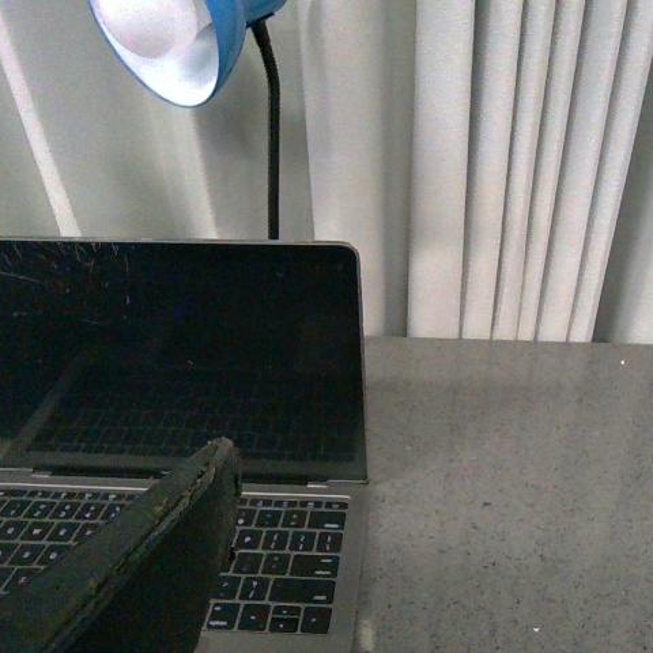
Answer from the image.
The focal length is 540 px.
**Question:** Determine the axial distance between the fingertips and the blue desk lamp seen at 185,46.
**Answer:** Around 319 millimetres

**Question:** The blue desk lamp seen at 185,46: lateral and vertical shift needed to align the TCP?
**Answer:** 151 millimetres to the left / 56 millimetres up

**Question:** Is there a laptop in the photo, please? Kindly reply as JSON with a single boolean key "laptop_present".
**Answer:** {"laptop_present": true}

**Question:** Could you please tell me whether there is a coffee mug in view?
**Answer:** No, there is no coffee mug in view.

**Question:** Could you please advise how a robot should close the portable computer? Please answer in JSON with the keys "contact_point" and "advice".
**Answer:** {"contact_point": "top edge of the lid", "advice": "Make sure nothing is resting on the keyboard, then push the lid down slowly and gently, without pressing on the screen."}

